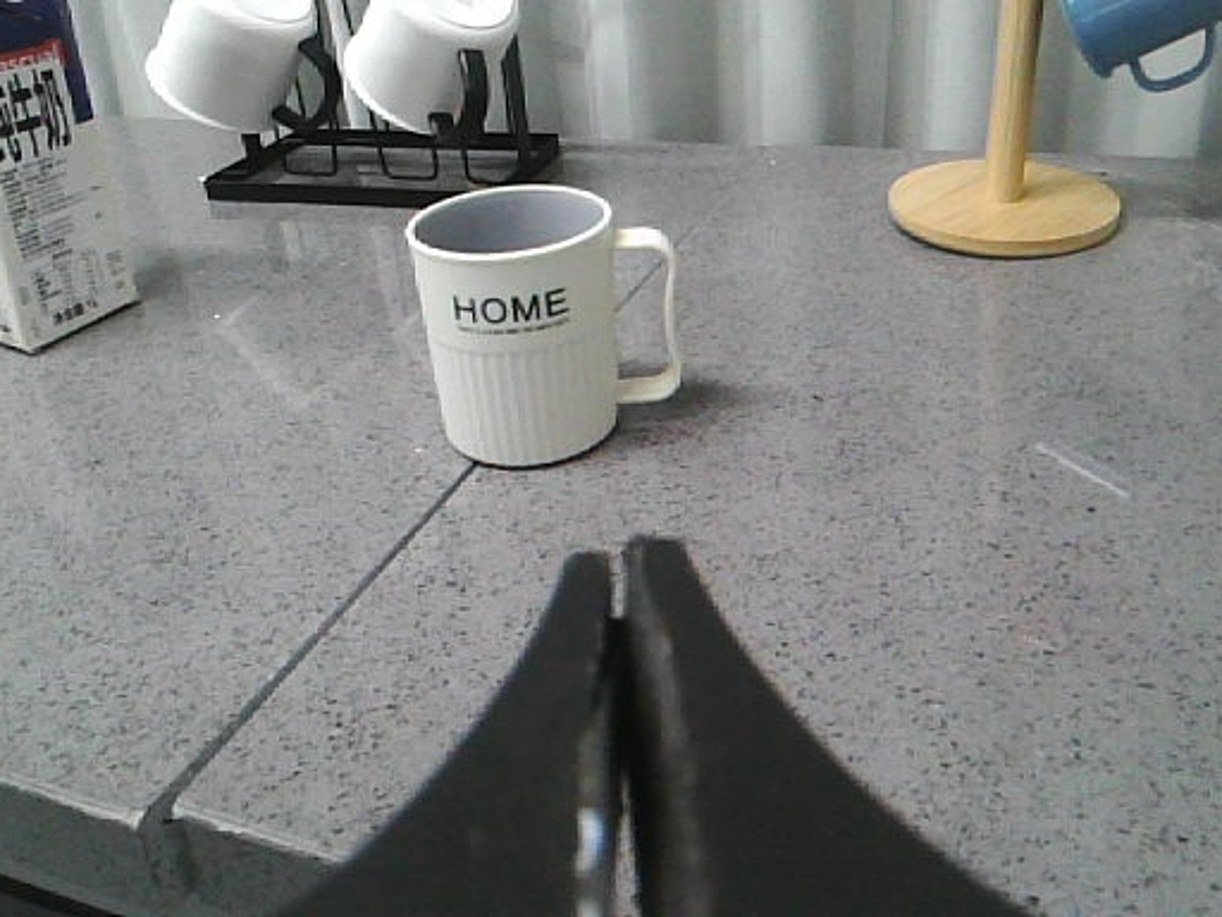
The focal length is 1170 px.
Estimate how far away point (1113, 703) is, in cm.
34.4
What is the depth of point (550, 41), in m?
0.900
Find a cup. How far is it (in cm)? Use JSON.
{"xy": [514, 259], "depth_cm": 43.7}
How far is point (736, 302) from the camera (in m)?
0.612
